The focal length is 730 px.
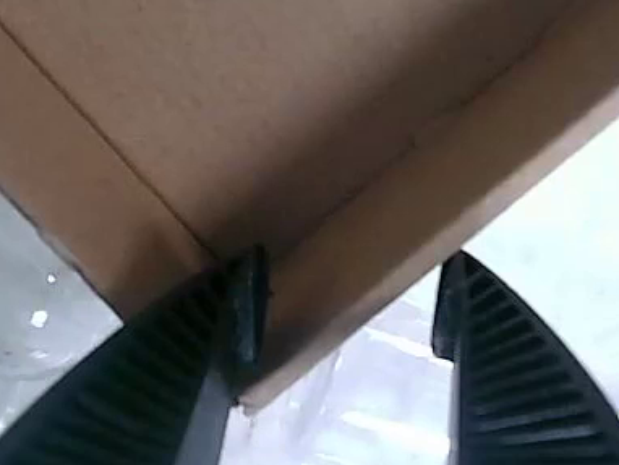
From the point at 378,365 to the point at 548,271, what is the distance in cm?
4.6

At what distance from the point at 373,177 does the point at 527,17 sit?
45 mm

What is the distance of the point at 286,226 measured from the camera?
0.494 ft

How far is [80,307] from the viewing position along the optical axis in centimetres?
17.0

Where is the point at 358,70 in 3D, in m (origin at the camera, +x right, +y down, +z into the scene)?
(0.010, -0.033, 0.146)

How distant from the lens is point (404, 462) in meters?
0.18

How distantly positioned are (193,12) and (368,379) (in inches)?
3.71

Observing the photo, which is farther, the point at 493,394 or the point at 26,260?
the point at 26,260

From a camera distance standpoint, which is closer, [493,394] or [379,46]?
[493,394]

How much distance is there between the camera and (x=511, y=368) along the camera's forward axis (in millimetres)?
103

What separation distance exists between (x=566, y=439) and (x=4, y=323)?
0.13m

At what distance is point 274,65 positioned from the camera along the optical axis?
0.14 metres

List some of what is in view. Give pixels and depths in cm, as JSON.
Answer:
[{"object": "box wall", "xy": [321, 47], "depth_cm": 14.4}]

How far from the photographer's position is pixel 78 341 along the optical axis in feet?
0.56

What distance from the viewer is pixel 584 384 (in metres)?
0.10

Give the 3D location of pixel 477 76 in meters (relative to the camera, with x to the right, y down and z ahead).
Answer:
(0.034, -0.032, 0.148)

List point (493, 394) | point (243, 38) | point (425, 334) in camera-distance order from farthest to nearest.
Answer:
point (425, 334) → point (243, 38) → point (493, 394)

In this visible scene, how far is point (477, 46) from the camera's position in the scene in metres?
0.15
